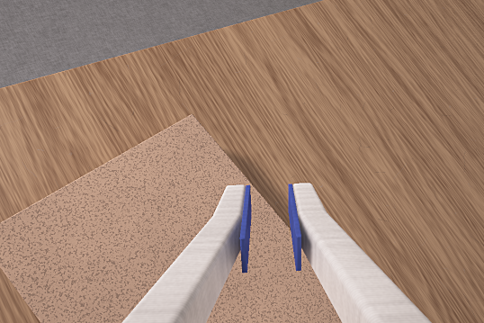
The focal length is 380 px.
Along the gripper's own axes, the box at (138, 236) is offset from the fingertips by 7 cm left, 5 cm down and 7 cm forward.
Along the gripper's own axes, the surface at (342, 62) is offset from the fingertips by 7 cm right, 3 cm up and 24 cm forward.
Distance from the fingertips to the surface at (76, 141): 18 cm.
